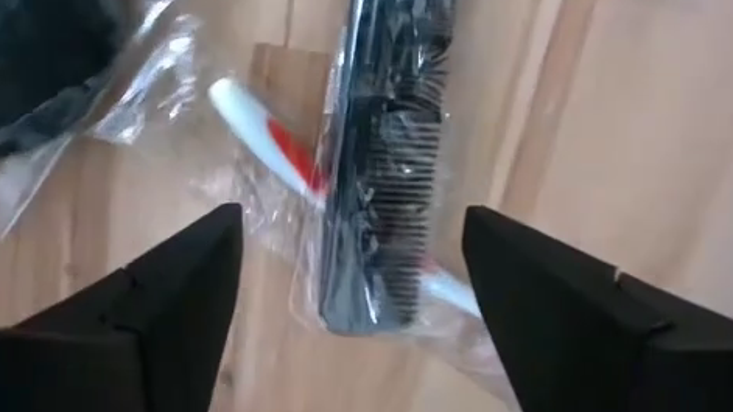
To shift the view from the wrapped black comb at 385,114 toward the toothbrush at 266,145, should the camera pan left or right?
left
If you reflected this image in a mirror held along its side edge, would the reflection show the toothbrush at 266,145 to the left or right of the wrapped black comb at 385,114?
right
